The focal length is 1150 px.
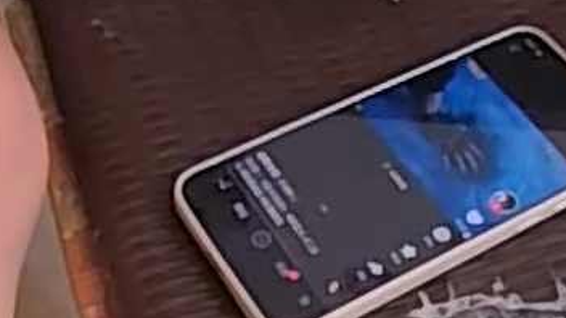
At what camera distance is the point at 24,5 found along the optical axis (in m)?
0.51

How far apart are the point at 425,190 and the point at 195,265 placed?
8.5cm

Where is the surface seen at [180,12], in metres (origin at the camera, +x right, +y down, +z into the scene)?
(-0.041, -0.060, 0.477)

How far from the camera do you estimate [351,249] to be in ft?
1.29

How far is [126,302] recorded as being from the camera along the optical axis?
0.40 m

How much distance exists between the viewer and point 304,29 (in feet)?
1.56

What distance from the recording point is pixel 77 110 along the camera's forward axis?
45.5cm

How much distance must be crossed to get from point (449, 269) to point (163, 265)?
99 mm

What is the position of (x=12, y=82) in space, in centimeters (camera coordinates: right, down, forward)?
(-8.4, -2.4, 37.2)

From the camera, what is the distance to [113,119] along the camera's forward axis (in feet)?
1.47

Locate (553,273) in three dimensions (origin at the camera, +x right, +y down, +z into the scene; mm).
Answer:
(96, 41, 398)

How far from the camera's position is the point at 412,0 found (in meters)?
0.49

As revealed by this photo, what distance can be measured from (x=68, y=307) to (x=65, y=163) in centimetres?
45.6

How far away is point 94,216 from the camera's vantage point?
0.42 meters

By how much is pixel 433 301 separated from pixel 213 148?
0.322ft

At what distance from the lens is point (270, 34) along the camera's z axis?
47.3 cm
